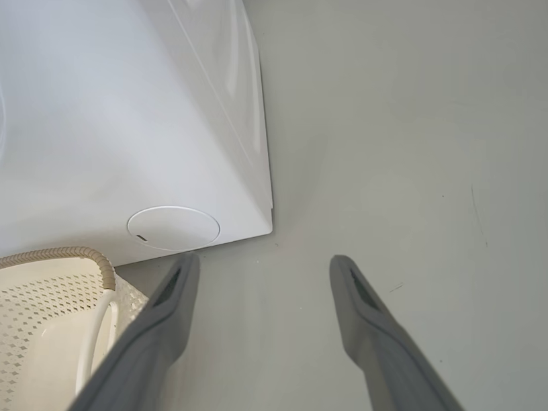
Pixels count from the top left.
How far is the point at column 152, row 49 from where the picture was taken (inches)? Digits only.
7.8
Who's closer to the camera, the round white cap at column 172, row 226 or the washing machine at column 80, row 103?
washing machine
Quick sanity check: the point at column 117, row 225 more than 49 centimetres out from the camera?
Nope.
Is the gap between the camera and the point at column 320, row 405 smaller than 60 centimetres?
Yep.
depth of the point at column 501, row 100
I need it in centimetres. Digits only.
42.7
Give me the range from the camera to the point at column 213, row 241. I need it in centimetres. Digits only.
42.4
